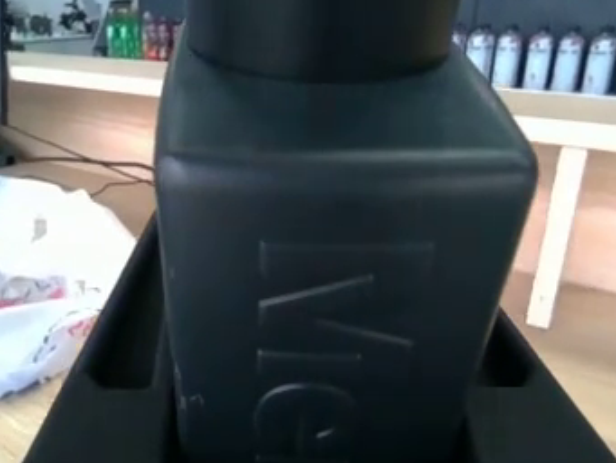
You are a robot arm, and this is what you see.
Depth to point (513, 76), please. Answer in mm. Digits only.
1778
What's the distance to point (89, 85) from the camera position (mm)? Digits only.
693
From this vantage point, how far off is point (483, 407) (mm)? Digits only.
80
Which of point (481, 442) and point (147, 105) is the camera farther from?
point (147, 105)
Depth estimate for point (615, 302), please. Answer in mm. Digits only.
510
